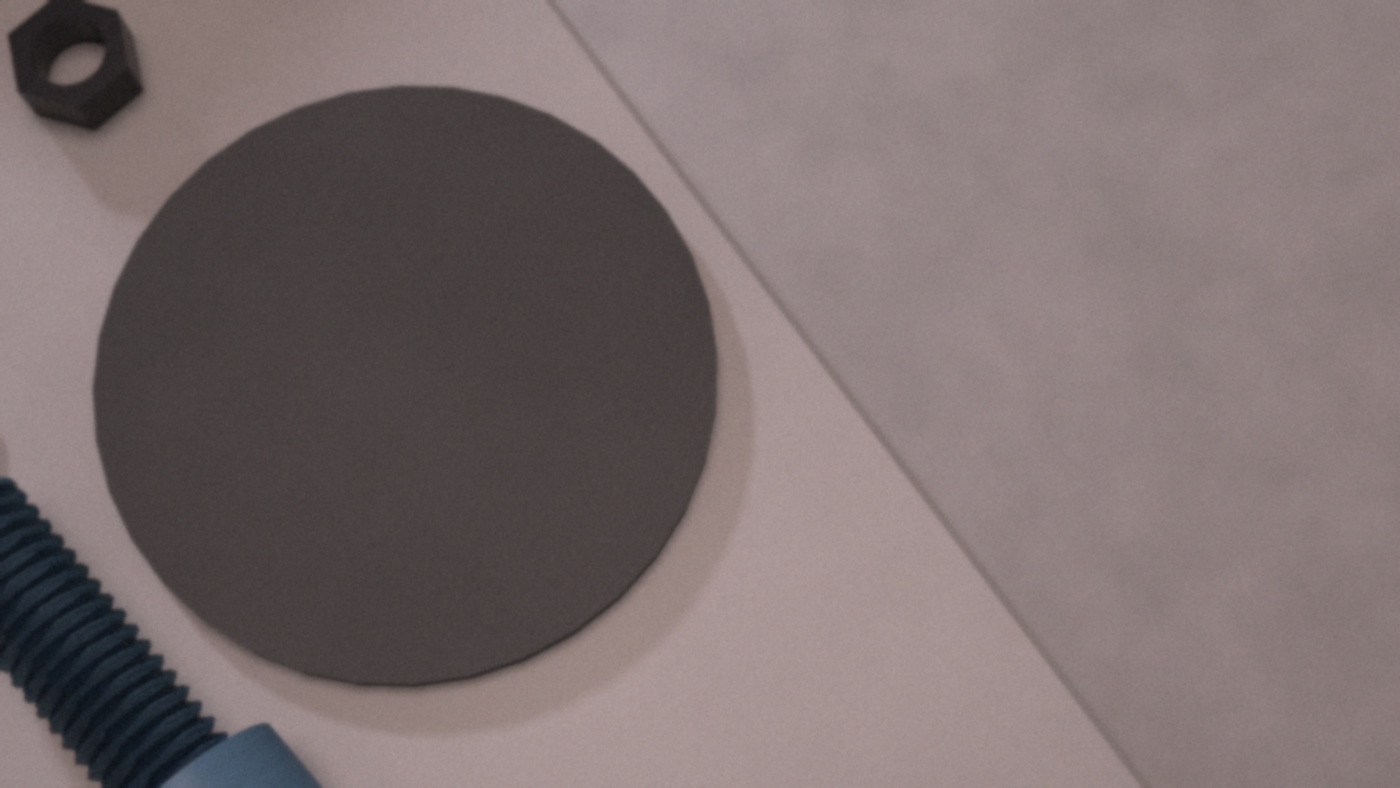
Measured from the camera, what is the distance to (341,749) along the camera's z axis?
11.79 inches

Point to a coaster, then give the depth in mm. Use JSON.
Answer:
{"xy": [405, 386], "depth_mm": 312}

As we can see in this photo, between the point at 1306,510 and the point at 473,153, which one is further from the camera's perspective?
the point at 1306,510

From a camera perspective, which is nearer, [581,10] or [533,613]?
[533,613]

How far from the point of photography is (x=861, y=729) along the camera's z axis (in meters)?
0.301

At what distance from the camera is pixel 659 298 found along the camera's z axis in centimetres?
31.6

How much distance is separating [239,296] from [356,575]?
5.3 cm

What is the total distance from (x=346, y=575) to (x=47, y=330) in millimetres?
69

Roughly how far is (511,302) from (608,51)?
28.22 inches

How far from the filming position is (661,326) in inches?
12.41

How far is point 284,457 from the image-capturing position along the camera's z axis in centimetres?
30.8

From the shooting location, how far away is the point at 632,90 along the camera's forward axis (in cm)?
100.6

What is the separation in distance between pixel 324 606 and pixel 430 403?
0.123 ft

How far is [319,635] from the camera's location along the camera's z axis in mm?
300

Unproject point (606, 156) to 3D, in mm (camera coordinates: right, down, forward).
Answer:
(-16, -41, 323)

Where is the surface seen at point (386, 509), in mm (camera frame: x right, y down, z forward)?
(-51, 19, 306)

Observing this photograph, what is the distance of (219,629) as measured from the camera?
11.83 inches

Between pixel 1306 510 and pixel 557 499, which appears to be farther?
pixel 1306 510
